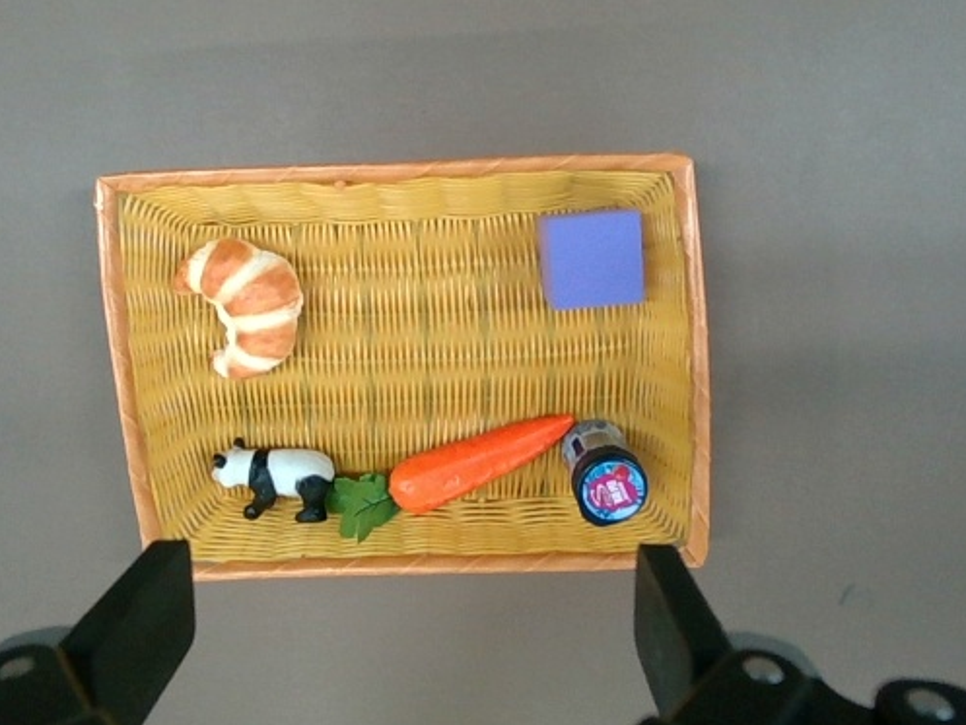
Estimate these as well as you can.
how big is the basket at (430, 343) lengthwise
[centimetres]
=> 39.8 cm
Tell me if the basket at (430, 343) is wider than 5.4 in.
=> yep
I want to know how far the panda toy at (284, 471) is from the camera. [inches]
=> 21.5 in
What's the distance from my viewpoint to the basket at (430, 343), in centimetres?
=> 56.5 cm
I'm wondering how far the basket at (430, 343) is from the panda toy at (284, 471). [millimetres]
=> 141 mm
